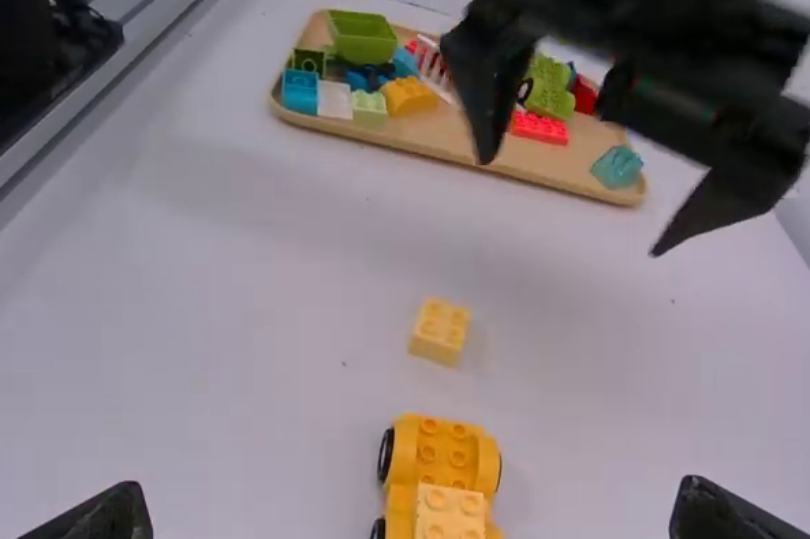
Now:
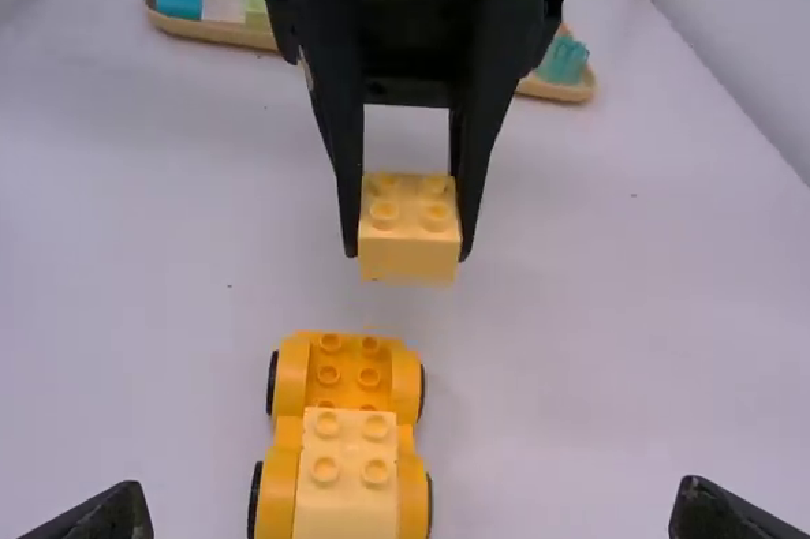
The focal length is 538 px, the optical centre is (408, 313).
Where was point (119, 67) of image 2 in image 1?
[250, 154]
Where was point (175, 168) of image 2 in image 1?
[298, 253]
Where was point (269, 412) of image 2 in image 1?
[382, 479]
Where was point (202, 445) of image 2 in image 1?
[328, 497]
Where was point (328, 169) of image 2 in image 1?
[419, 261]
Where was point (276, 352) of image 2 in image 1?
[391, 431]
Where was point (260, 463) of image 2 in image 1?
[381, 521]
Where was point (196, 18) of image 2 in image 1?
[313, 113]
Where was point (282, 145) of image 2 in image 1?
[381, 236]
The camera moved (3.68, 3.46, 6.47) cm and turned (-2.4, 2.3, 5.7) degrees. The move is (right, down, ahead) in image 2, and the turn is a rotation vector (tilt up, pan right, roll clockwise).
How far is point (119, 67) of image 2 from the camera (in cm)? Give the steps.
Same point in image 1: (250, 154)
Lens distortion: small
Corrected for the turn = (250, 154) rotated by (2.4, -2.3, -5.7) degrees = (207, 145)
Shift in x = 207 - 119 = 88 px
Pixels from centre = 207 - 408 = -201 px
Depth = (focal length × move right - pixels from centre × move ahead) / shift = (538 × 3.68 - (-201) × 6.47) / 88 = (1979.84 - (-1300.47)) / 88 = 3280.31 / 88 = 37.3 cm
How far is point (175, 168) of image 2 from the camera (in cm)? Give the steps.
Same point in image 1: (298, 253)
Lens distortion: small
Corrected for the turn = (298, 253) rotated by (2.4, -2.3, -5.7) degrees = (268, 242)
Shift in x = 268 - 175 = 93 px
Pixels from centre = 268 - 408 = -140 px
Depth = (focal length × move right - pixels from centre × move ahead) / shift = (538 × 3.68 - (-140) × 6.47) / 93 = (1979.84 - (-905.8)) / 93 = 2885.64 / 93 = 31.0 cm
